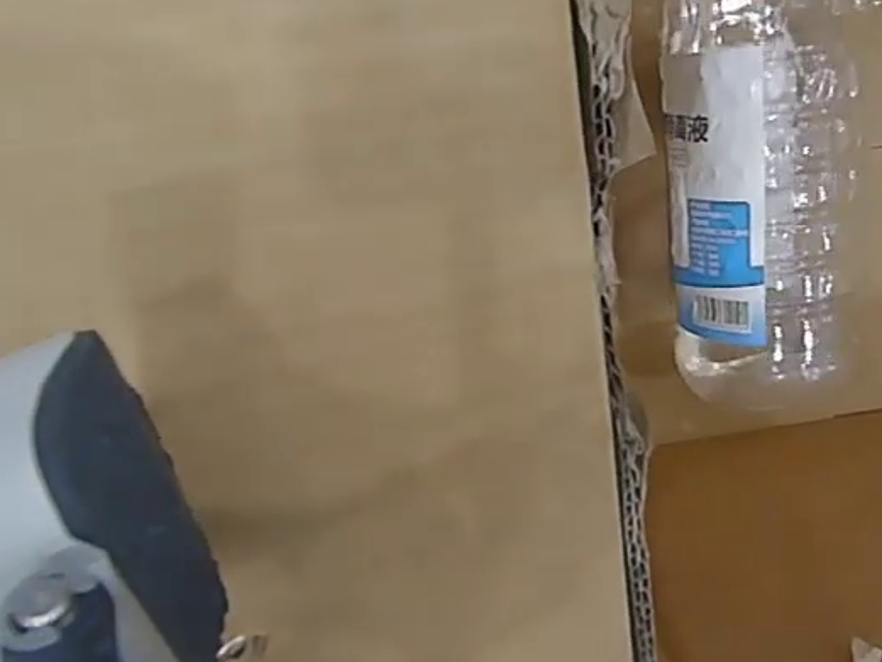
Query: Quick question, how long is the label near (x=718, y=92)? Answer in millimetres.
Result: about 90 mm
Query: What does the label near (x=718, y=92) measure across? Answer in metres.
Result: about 0.030 m
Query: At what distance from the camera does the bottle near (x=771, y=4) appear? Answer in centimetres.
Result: about 23.7 cm
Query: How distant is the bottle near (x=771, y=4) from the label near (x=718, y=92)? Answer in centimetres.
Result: about 2.9 cm
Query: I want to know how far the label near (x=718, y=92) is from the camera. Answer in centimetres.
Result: about 24.4 cm
